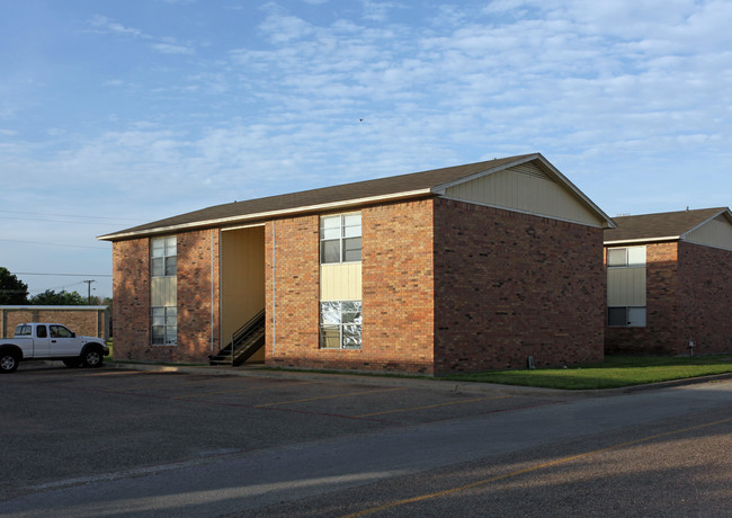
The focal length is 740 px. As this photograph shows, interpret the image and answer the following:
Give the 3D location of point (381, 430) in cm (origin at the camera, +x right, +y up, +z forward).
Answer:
(25, -283, 1216)

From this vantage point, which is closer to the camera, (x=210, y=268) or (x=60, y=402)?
(x=60, y=402)

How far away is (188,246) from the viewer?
97.5 ft

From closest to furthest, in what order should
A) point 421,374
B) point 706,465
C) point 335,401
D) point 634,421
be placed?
point 706,465 < point 634,421 < point 335,401 < point 421,374

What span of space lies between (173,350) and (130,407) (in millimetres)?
14513

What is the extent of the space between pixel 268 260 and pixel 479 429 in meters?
15.5

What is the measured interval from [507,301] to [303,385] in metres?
7.65

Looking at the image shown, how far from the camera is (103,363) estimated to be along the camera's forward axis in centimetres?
3050

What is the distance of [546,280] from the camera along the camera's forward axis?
2583 centimetres

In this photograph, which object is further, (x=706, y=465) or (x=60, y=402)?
(x=60, y=402)

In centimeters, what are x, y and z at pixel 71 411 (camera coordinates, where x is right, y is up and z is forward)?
(-597, -309, 1494)

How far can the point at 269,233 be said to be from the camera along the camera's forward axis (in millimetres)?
26328

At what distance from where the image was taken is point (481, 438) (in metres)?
11.0

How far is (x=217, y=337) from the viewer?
28156mm

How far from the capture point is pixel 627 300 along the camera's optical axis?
116 ft

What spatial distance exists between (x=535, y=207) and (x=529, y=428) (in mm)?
14675

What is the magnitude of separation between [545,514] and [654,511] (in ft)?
3.15

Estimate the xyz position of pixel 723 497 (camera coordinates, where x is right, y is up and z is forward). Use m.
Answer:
(3.39, -2.26, 6.99)

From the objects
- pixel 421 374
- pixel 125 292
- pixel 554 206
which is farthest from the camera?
pixel 125 292

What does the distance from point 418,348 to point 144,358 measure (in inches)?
580

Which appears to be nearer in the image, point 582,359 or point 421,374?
point 421,374

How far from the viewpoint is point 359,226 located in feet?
77.3

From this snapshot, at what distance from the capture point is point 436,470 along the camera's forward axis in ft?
28.5
